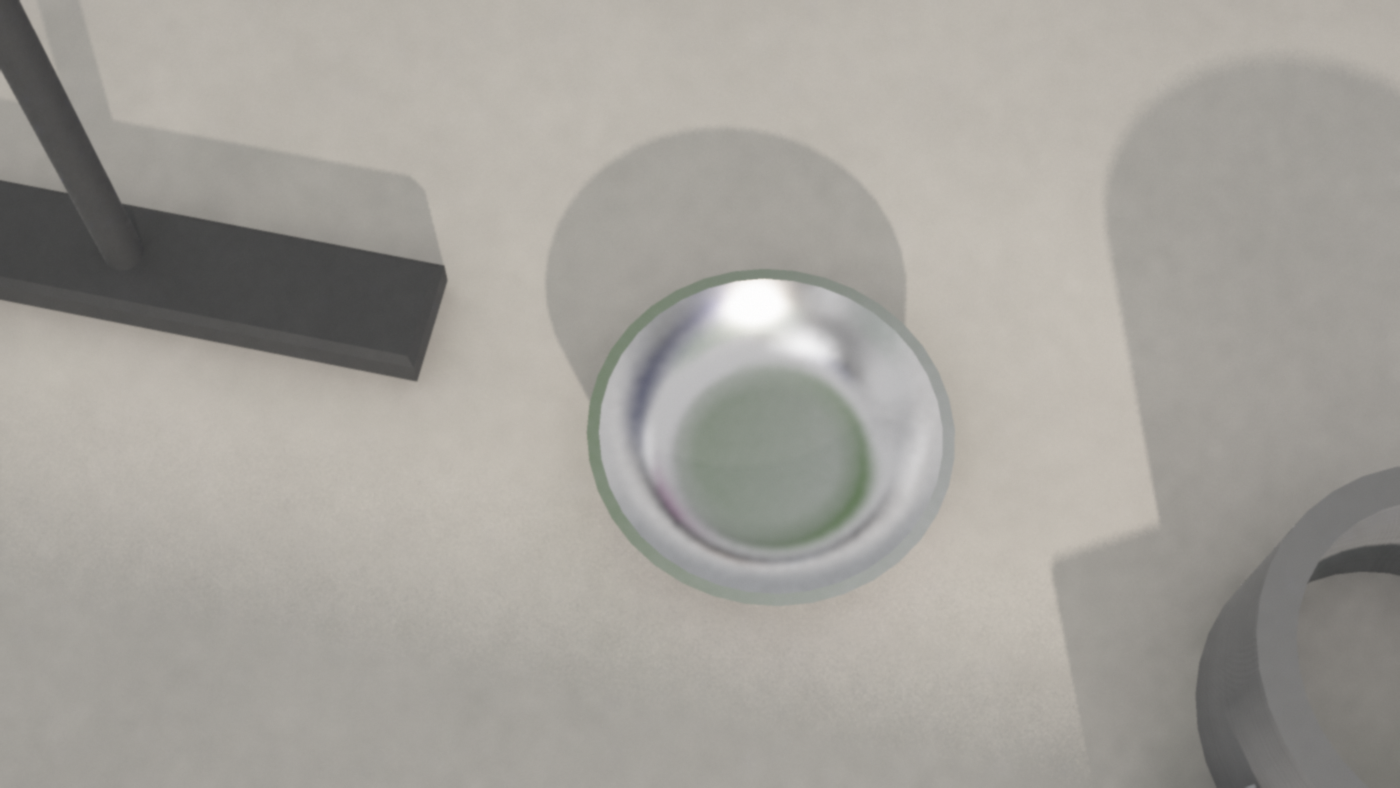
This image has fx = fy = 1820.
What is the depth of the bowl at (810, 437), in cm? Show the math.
Actual span ≈ 8.9 cm
Opposite edges: (587, 437), (954, 437)
Span in pixels = 954 - 587 = 367 px
Distance from the camera = focal length × actual span / span in pixels = 1820 × 8.9 / 367 = 44.1 cm
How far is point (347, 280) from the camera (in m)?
0.462
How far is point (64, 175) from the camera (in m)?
0.421
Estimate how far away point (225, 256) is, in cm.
46.4
